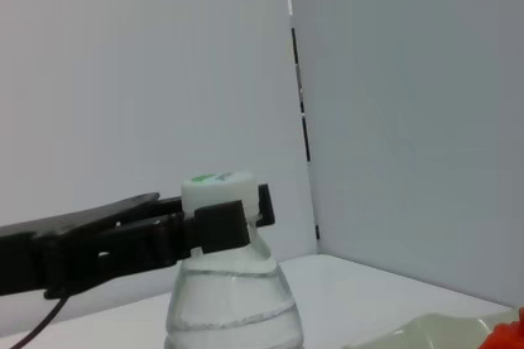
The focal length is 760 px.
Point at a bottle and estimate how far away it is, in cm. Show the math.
Location: (236, 348)
Edge pixels: (171, 297), (293, 297)
Apparent span = 293 − 171 = 122 px
Physical span ≈ 5.3 cm
Distance from the camera = focal length × physical span ÷ apparent span = 760 × 5.3 ÷ 122 = 33.0 cm
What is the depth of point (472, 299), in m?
0.69
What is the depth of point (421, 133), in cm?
73.1
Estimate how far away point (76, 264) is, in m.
0.32
